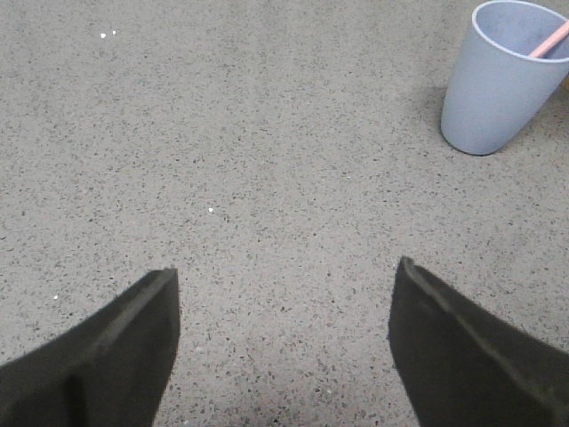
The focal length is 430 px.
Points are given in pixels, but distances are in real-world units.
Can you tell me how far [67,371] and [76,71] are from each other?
0.413 metres

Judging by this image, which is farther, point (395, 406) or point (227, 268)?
point (227, 268)

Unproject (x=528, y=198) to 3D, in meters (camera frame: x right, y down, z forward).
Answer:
(0.195, 0.004, 0.352)

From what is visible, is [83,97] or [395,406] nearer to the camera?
[395,406]

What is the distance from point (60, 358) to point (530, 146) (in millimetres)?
415

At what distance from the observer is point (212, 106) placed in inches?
15.70

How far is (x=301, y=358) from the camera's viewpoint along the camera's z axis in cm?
26.4

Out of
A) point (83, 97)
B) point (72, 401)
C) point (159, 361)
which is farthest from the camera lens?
point (83, 97)

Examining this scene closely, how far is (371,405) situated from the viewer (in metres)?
0.251

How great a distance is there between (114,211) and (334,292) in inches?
6.70

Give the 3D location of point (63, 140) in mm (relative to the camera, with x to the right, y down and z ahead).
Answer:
(-183, -43, 362)

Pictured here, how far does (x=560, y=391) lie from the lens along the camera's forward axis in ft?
0.203

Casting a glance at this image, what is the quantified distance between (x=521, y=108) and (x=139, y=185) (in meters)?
0.292

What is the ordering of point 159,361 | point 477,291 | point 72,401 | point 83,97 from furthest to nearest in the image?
point 83,97 > point 477,291 > point 159,361 > point 72,401

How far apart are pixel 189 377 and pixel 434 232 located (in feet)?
0.648

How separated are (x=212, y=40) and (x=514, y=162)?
0.317 m

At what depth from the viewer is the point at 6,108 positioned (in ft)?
1.255

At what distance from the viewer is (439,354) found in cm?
8.8

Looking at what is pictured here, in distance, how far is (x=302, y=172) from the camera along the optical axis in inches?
14.03

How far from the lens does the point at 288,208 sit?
333 millimetres

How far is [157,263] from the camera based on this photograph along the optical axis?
29.8 cm

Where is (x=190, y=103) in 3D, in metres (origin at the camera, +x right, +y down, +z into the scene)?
(-0.087, -0.082, 0.400)

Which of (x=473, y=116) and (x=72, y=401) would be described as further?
(x=473, y=116)
